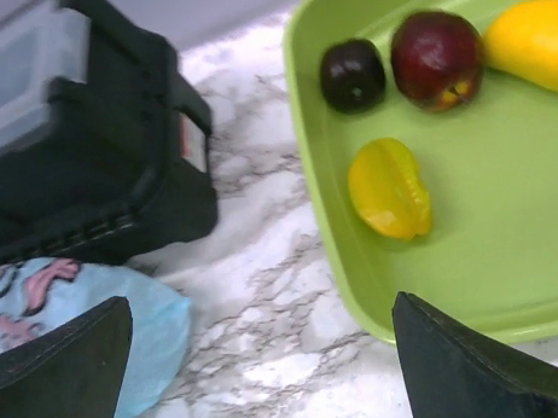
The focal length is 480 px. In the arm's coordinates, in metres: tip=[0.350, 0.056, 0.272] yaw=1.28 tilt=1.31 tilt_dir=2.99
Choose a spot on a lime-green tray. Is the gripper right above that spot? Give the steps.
Lime-green tray: at (519, 239)
Spot straight below the gripper: (424, 384)
Offset right in the picture ≈ 0.085 m
Offset up in the picture ≈ 0.101 m
Picture right, in the arm's axes = (cos(yaw), sin(yaw)) = (cos(1.28), sin(1.28)) = (0.287, 0.958)
Picture up, in the arm's axes = (-sin(yaw), cos(yaw)) = (-0.958, 0.287)
Move = offset right * picture right + offset up * picture up = 0.085 * (0.287, 0.958) + 0.101 * (-0.958, 0.287) = (-0.072, 0.110) m
New position = tip + move = (0.350, 0.056) + (-0.072, 0.110) = (0.278, 0.166) m
Length of the move = sqrt((-0.072)^2 + 0.110^2) = 0.131 m
Lined up (within 0.02 m)? 0.131 >= 0.02, so no
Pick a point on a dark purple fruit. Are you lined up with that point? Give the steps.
Dark purple fruit: at (353, 74)
Spot straight below the gripper: (424, 384)
Offset right in the picture ≈ -0.018 m
Offset up in the picture ≈ 0.262 m
Picture right, in the arm's axes = (cos(yaw), sin(yaw)) = (cos(1.28), sin(1.28)) = (0.287, 0.958)
Picture up, in the arm's axes = (-sin(yaw), cos(yaw)) = (-0.958, 0.287)
Move = offset right * picture right + offset up * picture up = -0.018 * (0.287, 0.958) + 0.262 * (-0.958, 0.287) = (-0.256, 0.058) m
New position = tip + move = (0.350, 0.056) + (-0.256, 0.058) = (0.094, 0.114) m
Length of the move = sqrt((-0.256)^2 + 0.058^2) = 0.262 m
Lined up (within 0.02 m)? 0.262 >= 0.02, so no
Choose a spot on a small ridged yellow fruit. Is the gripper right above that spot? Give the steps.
Small ridged yellow fruit: at (390, 187)
Spot straight below the gripper: (424, 384)
Offset right in the picture ≈ 0.001 m
Offset up in the picture ≈ 0.146 m
Picture right, in the arm's axes = (cos(yaw), sin(yaw)) = (cos(1.28), sin(1.28)) = (0.287, 0.958)
Picture up, in the arm's axes = (-sin(yaw), cos(yaw)) = (-0.958, 0.287)
Move = offset right * picture right + offset up * picture up = 0.001 * (0.287, 0.958) + 0.146 * (-0.958, 0.287) = (-0.140, 0.043) m
New position = tip + move = (0.350, 0.056) + (-0.140, 0.043) = (0.210, 0.099) m
Length of the move = sqrt((-0.140)^2 + 0.043^2) = 0.146 m
Lined up (within 0.02 m)? 0.146 >= 0.02, so no
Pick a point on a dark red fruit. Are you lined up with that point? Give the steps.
Dark red fruit: at (437, 58)
Spot straight below the gripper: (424, 384)
Offset right in the picture ≈ 0.054 m
Offset up in the picture ≈ 0.237 m
Picture right, in the arm's axes = (cos(yaw), sin(yaw)) = (cos(1.28), sin(1.28)) = (0.287, 0.958)
Picture up, in the arm's axes = (-sin(yaw), cos(yaw)) = (-0.958, 0.287)
Move = offset right * picture right + offset up * picture up = 0.054 * (0.287, 0.958) + 0.237 * (-0.958, 0.287) = (-0.212, 0.120) m
New position = tip + move = (0.350, 0.056) + (-0.212, 0.120) = (0.138, 0.176) m
Length of the move = sqrt((-0.212)^2 + 0.120^2) = 0.244 m
Lined up (within 0.02 m)? 0.244 >= 0.02, so no
